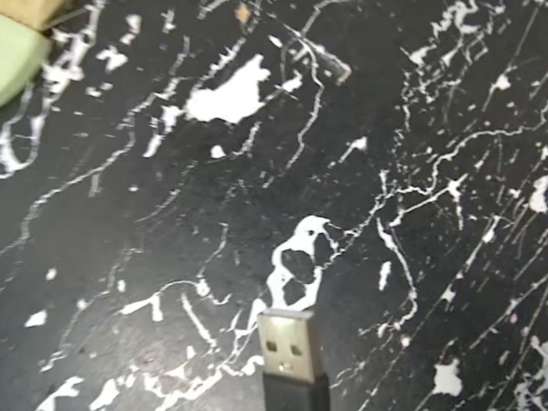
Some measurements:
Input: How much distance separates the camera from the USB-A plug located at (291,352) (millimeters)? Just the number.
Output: 85
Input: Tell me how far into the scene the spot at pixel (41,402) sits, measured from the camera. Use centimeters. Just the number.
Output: 20.2
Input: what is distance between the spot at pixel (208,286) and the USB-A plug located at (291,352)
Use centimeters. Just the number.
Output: 11.4
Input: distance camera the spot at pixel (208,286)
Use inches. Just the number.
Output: 7.6
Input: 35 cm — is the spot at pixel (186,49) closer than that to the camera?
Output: yes
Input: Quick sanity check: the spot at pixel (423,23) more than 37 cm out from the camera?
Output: no
